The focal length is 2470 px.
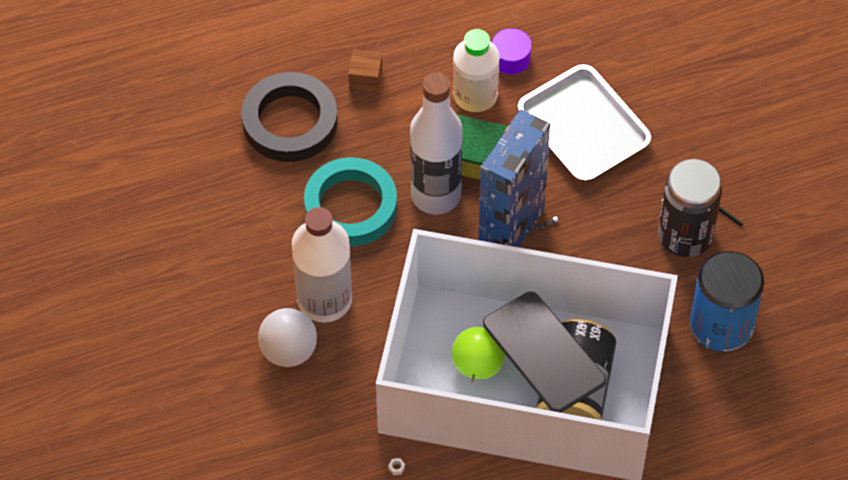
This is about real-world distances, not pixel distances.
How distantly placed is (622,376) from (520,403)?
4.80 inches

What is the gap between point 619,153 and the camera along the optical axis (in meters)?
2.968

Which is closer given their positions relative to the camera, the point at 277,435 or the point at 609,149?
the point at 277,435

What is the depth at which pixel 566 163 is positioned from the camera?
2944 mm

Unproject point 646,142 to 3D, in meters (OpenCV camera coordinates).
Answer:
(0.267, -0.117, 2.959)

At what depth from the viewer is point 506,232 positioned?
282.8 cm

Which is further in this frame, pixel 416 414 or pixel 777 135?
pixel 777 135

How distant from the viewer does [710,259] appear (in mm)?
2768

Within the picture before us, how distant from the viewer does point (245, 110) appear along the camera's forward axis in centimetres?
297.6

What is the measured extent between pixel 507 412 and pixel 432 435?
12.2 centimetres

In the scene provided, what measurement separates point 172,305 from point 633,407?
54.6cm

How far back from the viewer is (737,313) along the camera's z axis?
9.028 ft

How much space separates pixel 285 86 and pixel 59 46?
29.4 centimetres

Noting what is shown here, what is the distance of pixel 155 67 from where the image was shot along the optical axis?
9.967 feet

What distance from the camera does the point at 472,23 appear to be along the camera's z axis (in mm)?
3071

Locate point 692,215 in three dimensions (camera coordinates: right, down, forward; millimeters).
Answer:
(306, -28, 2810)
